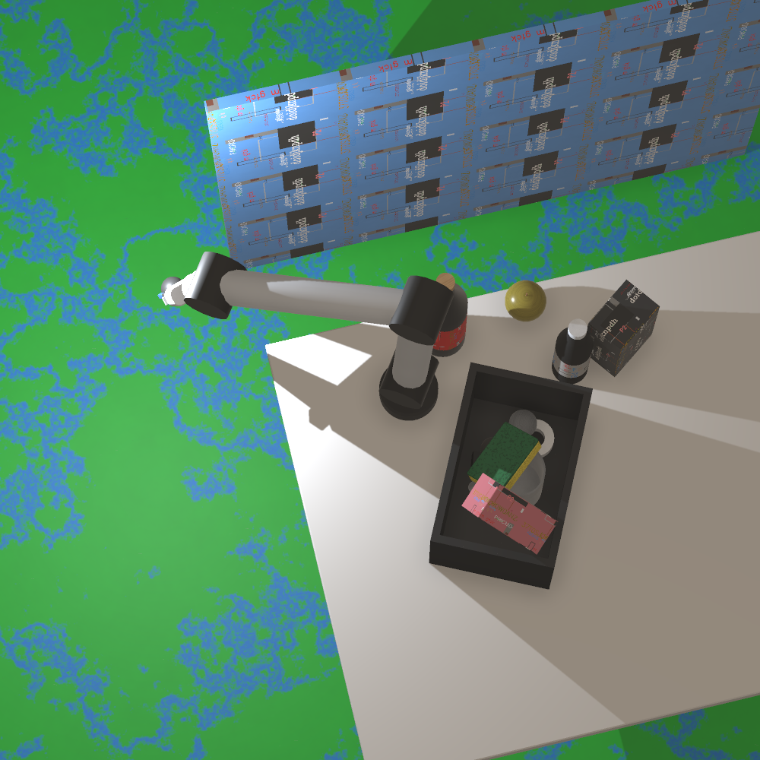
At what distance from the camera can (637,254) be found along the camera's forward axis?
19.387 feet

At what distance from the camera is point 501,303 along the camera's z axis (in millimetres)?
5186

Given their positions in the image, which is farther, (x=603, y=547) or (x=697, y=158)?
(x=697, y=158)

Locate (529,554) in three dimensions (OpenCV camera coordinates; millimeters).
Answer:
(243, 284, 5071)

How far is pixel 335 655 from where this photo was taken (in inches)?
224.73

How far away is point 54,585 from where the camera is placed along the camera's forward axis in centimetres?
574.5

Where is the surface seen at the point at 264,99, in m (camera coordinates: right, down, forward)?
(-0.187, -0.457, 5.066)

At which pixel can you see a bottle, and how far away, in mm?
(572,353), 4997 mm

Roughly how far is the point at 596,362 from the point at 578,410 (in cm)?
12.3

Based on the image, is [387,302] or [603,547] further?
[603,547]

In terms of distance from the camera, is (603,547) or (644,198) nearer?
(603,547)

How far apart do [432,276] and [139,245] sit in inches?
22.03

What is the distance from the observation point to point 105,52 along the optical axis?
6021mm

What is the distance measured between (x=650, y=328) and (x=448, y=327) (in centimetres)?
35.0

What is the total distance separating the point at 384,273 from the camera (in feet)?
19.36

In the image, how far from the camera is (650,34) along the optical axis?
520.6 cm

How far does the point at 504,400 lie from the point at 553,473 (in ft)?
0.47

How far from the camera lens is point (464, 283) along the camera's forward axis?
5.89 m

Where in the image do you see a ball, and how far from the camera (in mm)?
(524,421), 5061 mm
